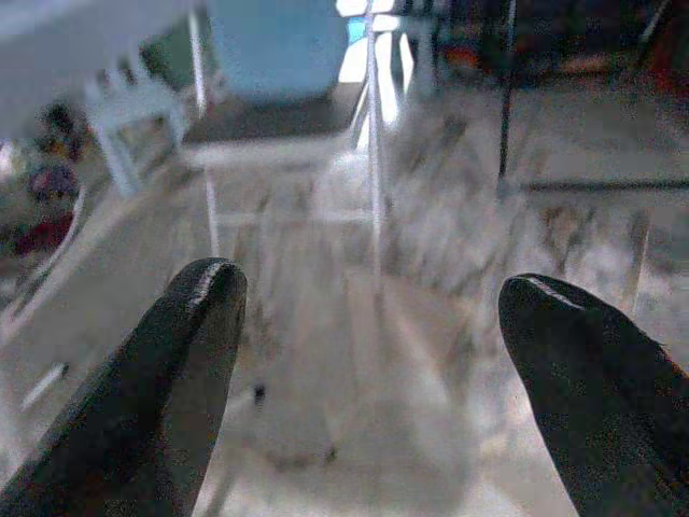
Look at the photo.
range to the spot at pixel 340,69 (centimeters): 91
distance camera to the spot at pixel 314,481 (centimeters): 75
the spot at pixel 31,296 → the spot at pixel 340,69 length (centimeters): 101
